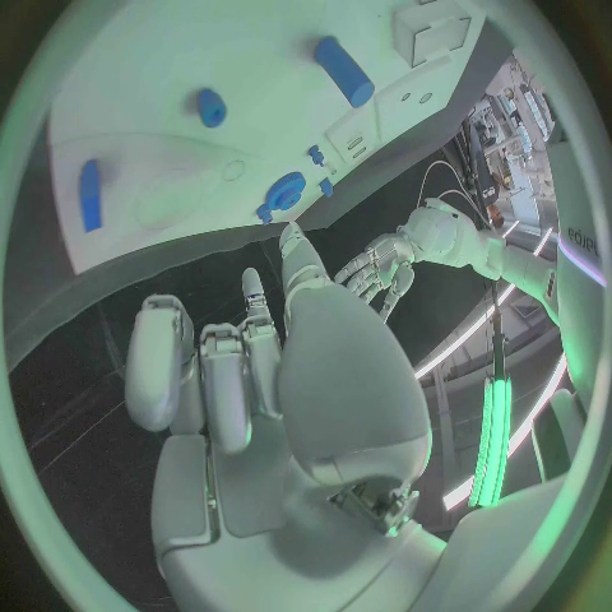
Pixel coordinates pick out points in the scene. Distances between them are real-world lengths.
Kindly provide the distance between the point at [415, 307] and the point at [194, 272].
The distance is about 1.266 m.
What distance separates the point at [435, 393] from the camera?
Depth: 2.344 m.
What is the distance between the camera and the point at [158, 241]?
About 0.146 m from the camera.
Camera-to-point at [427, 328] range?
Approximately 1.017 m.
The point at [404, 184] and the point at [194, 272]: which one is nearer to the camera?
The point at [404, 184], it seems.
